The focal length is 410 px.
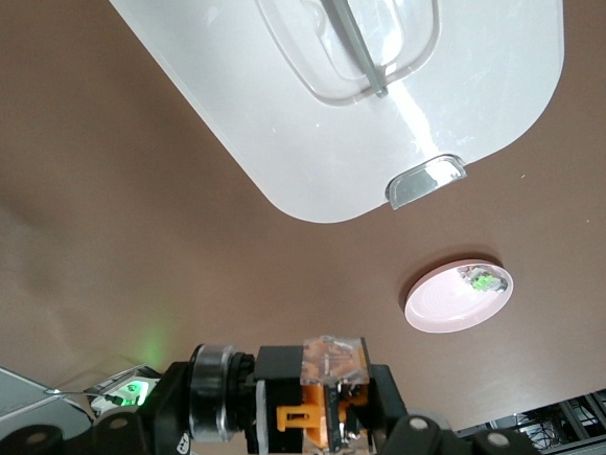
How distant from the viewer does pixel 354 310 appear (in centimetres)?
69.5

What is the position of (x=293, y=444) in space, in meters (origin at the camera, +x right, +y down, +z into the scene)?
(-0.003, 0.073, 0.133)

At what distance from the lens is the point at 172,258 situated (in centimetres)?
57.0

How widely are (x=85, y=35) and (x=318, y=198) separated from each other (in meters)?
0.264

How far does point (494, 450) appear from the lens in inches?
3.83

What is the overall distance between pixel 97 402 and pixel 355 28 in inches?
33.13

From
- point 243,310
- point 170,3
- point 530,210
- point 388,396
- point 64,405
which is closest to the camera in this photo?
point 388,396

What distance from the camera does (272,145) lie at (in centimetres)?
29.4

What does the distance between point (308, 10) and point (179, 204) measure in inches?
12.89

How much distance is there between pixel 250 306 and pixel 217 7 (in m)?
0.500

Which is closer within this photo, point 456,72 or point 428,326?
point 456,72

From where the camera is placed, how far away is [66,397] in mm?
796

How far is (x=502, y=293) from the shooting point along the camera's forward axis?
68.5cm

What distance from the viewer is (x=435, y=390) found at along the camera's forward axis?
945 mm

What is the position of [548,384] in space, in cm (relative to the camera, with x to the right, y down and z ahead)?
(61.7, 39.5, 99.5)

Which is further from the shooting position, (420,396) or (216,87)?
(420,396)

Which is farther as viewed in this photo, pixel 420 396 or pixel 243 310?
pixel 420 396

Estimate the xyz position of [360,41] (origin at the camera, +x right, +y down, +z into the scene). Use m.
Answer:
(0.032, -0.101, 0.222)

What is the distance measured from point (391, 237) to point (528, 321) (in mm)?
406

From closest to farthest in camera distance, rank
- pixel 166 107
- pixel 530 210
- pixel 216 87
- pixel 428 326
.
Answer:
pixel 216 87, pixel 166 107, pixel 530 210, pixel 428 326

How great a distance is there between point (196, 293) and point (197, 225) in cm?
14.2

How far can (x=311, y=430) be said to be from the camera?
13.4 cm

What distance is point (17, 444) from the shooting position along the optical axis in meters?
0.099
